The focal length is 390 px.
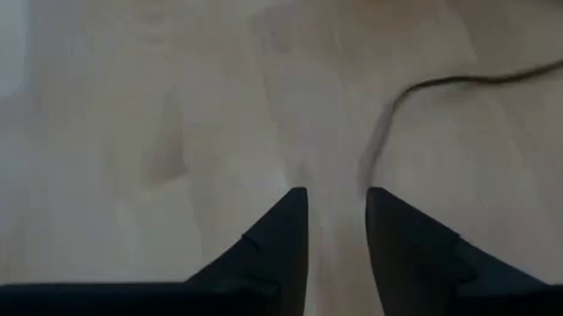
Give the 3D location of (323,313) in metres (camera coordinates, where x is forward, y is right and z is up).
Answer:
(0.144, 0.016, -0.057)

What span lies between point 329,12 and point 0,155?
0.185 meters

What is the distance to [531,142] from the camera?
134 millimetres

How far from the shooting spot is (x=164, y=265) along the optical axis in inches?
6.57

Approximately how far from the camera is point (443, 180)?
14.1 cm

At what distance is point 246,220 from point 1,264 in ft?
0.412

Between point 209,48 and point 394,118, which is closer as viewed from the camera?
point 394,118

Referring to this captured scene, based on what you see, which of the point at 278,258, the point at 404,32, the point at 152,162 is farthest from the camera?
the point at 152,162

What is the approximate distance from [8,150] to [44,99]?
0.105 ft

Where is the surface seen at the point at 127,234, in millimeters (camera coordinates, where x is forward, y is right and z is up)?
(176, -68, -33)

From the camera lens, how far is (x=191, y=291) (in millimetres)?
36

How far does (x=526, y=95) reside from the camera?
13.8 cm

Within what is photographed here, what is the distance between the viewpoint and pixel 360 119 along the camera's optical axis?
0.509 feet

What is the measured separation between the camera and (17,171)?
20.3 centimetres

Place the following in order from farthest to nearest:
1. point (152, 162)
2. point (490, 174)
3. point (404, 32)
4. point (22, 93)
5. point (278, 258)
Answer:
point (22, 93) → point (152, 162) → point (404, 32) → point (490, 174) → point (278, 258)

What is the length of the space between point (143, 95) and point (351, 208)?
0.114m

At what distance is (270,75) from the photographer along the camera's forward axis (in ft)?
0.564

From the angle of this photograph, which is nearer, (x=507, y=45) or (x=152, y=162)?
(x=507, y=45)

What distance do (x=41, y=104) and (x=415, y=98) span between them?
19.0 cm

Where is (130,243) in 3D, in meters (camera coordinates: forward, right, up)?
(0.174, -0.066, -0.037)

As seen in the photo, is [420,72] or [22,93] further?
[22,93]

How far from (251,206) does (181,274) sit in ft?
0.131

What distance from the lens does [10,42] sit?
0.228 m
